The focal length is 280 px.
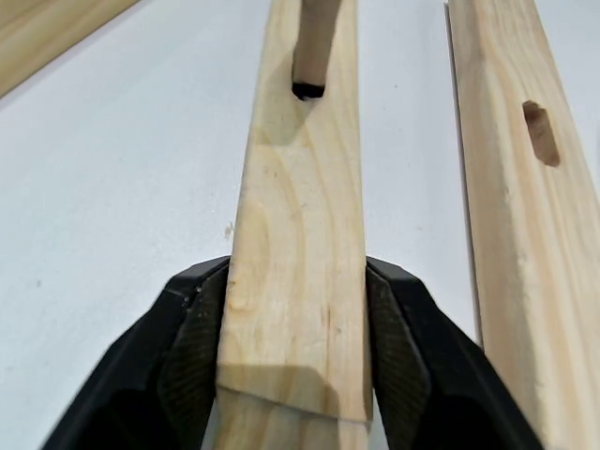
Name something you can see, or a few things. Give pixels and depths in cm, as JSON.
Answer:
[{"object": "leg", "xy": [300, 187], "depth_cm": 9.3}]

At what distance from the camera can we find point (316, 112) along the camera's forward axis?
0.342 feet

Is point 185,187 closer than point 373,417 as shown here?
No

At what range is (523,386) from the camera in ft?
0.263

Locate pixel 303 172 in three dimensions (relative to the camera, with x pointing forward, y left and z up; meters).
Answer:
(0.095, -0.002, 0.024)

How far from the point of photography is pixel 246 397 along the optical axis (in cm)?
6.9

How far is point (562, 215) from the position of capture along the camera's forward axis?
0.102 metres

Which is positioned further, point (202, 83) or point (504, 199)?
point (202, 83)

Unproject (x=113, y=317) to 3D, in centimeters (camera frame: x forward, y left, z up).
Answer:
(9.0, 5.8, -2.4)

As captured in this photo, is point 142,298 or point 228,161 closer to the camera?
point 142,298

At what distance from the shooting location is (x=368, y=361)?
0.076 metres

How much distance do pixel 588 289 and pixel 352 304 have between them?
8.0 cm

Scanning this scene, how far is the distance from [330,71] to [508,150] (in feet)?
0.249

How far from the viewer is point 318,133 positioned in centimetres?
10.1

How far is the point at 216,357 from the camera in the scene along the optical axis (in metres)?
0.075

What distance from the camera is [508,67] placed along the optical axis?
131mm

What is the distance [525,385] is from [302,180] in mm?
88
